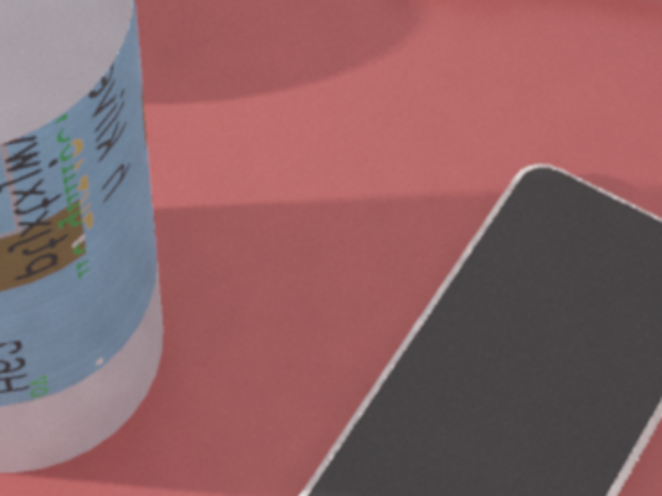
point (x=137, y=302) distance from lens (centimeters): 50.3
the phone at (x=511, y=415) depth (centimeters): 53.7
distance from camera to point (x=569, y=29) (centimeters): 62.5
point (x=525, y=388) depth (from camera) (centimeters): 54.2
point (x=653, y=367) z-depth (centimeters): 54.7
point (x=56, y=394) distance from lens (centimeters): 50.1
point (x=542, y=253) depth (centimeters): 56.7
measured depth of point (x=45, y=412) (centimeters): 50.7
